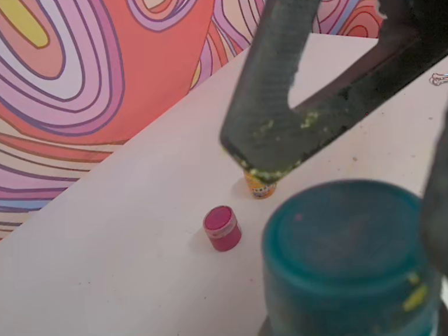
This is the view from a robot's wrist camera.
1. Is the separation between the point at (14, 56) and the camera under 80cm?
Yes.
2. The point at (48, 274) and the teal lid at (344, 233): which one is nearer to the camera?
the teal lid at (344, 233)
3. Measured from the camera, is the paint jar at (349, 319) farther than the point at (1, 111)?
No.
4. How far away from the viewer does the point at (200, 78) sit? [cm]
It's 80.9cm away.
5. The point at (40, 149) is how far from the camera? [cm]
Depth: 65.2cm.
